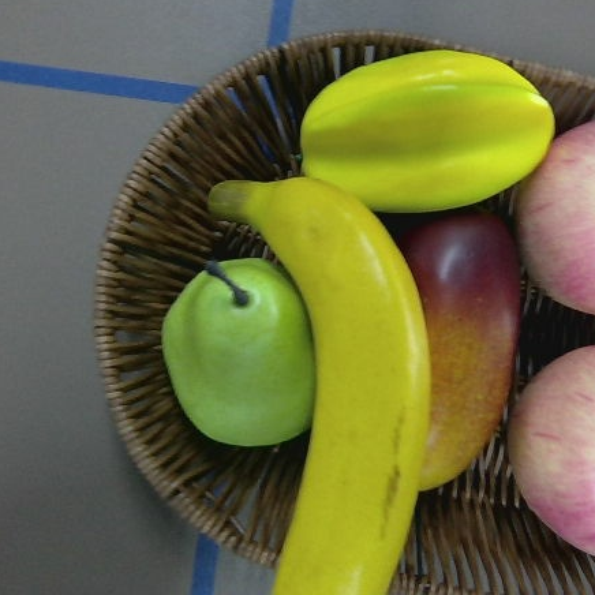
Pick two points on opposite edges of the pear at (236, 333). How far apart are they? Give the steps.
Real size ~ 6.4 cm
Edges: (230, 261), (246, 447)
Size in the image = sqrt((246 - 230)**2 + (447 - 261)**2) = 187 px
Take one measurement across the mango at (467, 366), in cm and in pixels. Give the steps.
Real size ~ 8.5 cm
Edges: (457, 218), (474, 459)
Size in the image = sqrt((474 - 457)**2 + (459 - 218)**2) = 242 px
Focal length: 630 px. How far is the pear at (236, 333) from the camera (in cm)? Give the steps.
Depth = focal length * real size / size in the image = 630 * 6.4 / 187 = 21.6 cm
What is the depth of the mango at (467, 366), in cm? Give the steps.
Depth = focal length * real size / size in the image = 630 * 8.5 / 242 = 22.1 cm
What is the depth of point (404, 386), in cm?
16.5
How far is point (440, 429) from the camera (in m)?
0.21
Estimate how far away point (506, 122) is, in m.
0.22
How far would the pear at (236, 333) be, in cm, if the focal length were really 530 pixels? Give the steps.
Depth = focal length * real size / size in the image = 530 * 6.4 / 187 = 18.1 cm
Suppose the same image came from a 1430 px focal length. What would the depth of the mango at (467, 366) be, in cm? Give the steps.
Depth = focal length * real size / size in the image = 1430 * 8.5 / 242 = 50.2 cm
